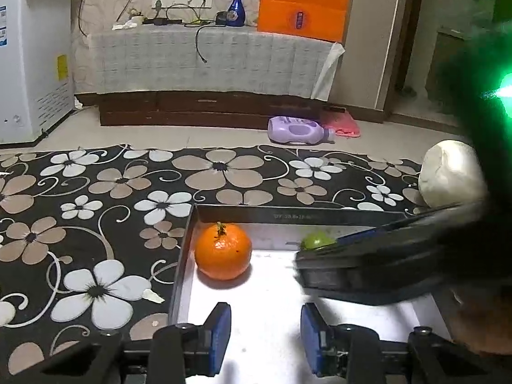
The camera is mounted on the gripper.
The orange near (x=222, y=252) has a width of 1.6 inches.
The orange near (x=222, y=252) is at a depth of 9.2 inches.
